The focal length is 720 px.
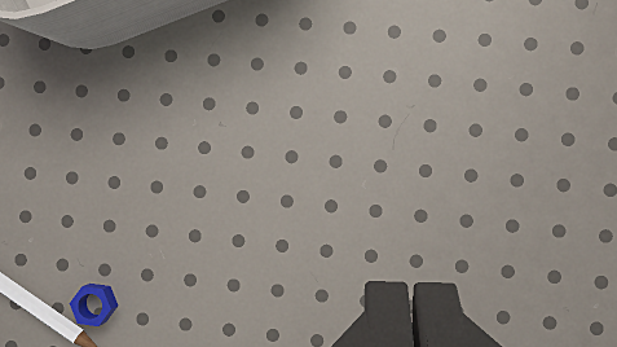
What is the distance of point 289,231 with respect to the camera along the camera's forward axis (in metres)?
0.372

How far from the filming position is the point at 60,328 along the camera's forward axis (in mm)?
378

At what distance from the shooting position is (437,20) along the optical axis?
1.186 feet

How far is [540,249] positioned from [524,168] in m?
0.041

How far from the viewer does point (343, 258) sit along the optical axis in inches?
14.50

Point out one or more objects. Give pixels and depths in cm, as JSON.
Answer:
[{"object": "pencil", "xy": [10, 290], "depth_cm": 38.2}, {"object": "nut", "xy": [83, 310], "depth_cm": 38.0}]

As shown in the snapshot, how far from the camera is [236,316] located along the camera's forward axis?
0.375 meters

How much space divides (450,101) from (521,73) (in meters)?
0.038

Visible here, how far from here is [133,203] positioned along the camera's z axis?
382 millimetres

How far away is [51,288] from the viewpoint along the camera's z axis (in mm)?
388

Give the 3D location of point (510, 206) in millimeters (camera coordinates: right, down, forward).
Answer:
(102, 17, 357)

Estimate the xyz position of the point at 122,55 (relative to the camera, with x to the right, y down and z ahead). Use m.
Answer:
(-0.098, -0.063, 0.382)

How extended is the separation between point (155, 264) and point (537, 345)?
0.200 metres

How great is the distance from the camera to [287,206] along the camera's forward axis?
372mm

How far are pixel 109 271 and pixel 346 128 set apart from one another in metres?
0.145
